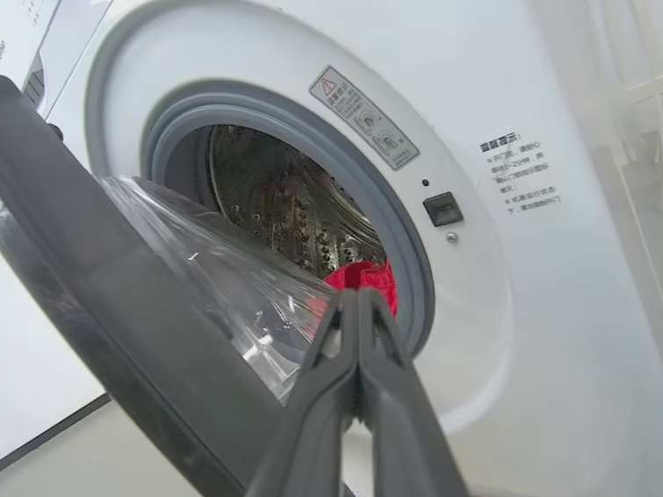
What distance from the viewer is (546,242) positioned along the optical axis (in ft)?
0.759

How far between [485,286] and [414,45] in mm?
165

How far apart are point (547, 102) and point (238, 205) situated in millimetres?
446

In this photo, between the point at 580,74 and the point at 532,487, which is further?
the point at 532,487

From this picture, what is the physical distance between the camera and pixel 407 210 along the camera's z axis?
29.3 centimetres

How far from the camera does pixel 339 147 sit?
0.957ft

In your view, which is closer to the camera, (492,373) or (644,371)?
(644,371)

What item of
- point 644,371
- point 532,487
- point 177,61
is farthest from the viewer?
point 532,487

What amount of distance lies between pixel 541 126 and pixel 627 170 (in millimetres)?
79

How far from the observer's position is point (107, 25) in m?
0.315

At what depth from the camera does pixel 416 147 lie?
259 millimetres

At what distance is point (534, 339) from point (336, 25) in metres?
0.225

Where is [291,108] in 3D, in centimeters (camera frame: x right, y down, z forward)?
(-2.8, -9.6, 29.4)

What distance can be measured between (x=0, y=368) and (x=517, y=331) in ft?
6.299

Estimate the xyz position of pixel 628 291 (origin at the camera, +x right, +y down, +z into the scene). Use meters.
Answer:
(0.156, 0.023, 0.222)

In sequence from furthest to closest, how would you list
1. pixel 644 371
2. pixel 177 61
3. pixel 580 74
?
pixel 177 61, pixel 644 371, pixel 580 74

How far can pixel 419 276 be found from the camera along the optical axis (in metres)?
0.320

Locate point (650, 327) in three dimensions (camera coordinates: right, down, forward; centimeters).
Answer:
(17.4, 4.3, 22.9)

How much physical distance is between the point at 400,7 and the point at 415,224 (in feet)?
0.462

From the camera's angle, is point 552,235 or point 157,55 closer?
point 552,235

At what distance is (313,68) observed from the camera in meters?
0.265

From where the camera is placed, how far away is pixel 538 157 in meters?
0.207

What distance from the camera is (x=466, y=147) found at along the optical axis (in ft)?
0.735
